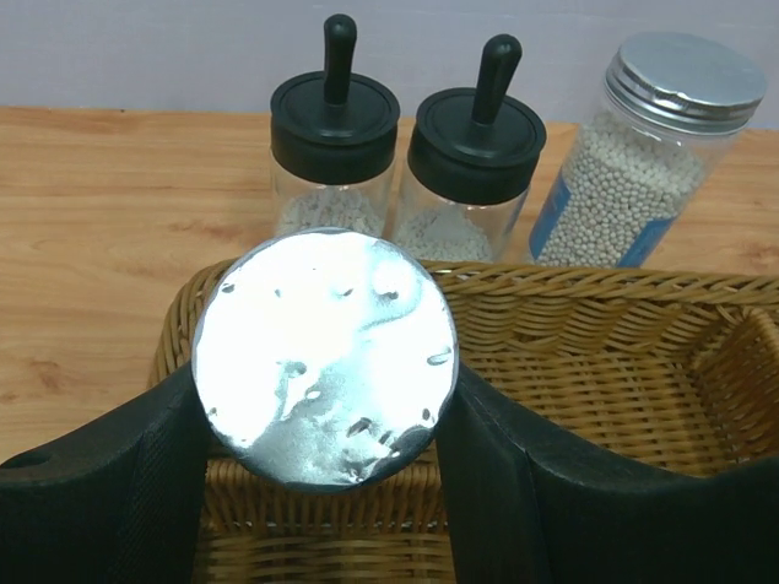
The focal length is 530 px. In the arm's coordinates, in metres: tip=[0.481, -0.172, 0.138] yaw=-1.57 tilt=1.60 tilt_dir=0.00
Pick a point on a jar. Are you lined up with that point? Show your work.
Jar: pixel (685, 90)
Where the gripper would land if lowered vertically: (339, 360)
Gap right in the picture ≈ 0.127 m
Gap up in the picture ≈ 0.107 m
Picture right, in the arm's axes = (cos(yaw), sin(yaw)) = (cos(-1.57), sin(-1.57)) = (0.001, -1.000)
Picture up, in the arm's axes = (-sin(yaw), cos(yaw)) = (1.000, 0.001)
Move = gap right × picture right + gap up × picture up = 0.127 × (0.001, -1.000) + 0.107 × (1.000, 0.001) = (0.107, -0.127) m
Target = tip + move = (0.481, -0.172) + (0.107, -0.127) = (0.588, -0.299) m
Length of the move = √(0.107² + (-0.127)²) = 0.166 m
Lined up (within 0.02 m)? 0.166 ≥ 0.02, so no
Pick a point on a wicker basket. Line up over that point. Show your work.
Wicker basket: pixel (652, 357)
Where the gripper would land if lowered vertically: (339, 360)
Gap right in the picture ≈ 0.175 m
Gap up in the picture ≈ 0.084 m
Picture right, in the arm's axes = (cos(yaw), sin(yaw)) = (cos(-1.57), sin(-1.57)) = (0.001, -1.000)
Picture up, in the arm's axes = (-sin(yaw), cos(yaw)) = (1.000, 0.001)
Move = gap right × picture right + gap up × picture up = 0.175 × (0.001, -1.000) + 0.084 × (1.000, 0.001) = (0.084, -0.175) m
Target = tip + move = (0.481, -0.172) + (0.084, -0.175) = (0.565, -0.347) m
Length of the move = √(0.084² + (-0.175)²) = 0.194 m
Lined up before moving (within 0.02 m)? 0.194 ≥ 0.02, so no
